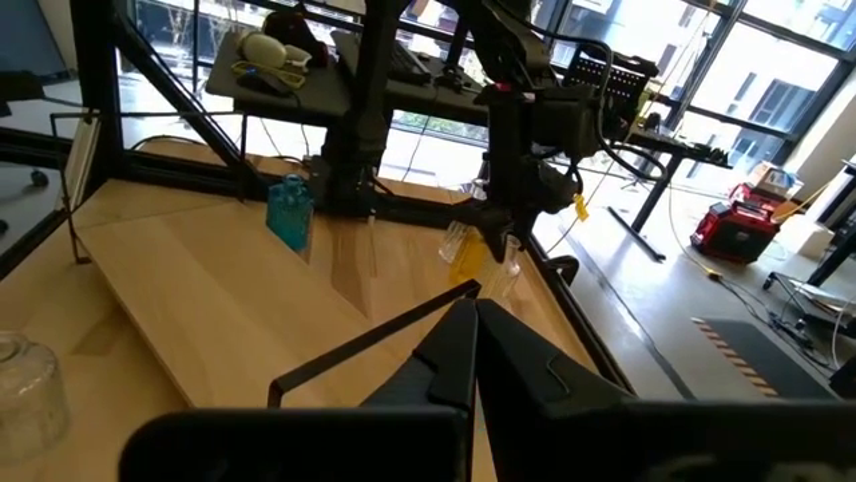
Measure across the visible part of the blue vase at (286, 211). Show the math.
Actual span ≈ 6.2 cm
Edges: (266, 210), (310, 214)
Span in the image = √((310 − 266)² + (214 − 210)²) = 44 px
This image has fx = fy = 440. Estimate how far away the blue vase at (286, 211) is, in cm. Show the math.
Depth = focal length × actual span ÷ span in the image = 440 × 6.2 ÷ 44 = 62.0 cm
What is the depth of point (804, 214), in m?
4.026
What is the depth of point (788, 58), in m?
3.983
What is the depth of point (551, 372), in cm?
6.6
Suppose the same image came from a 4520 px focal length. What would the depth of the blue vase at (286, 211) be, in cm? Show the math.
Depth = focal length × actual span ÷ span in the image = 4520 × 6.2 ÷ 44 = 636.9 cm
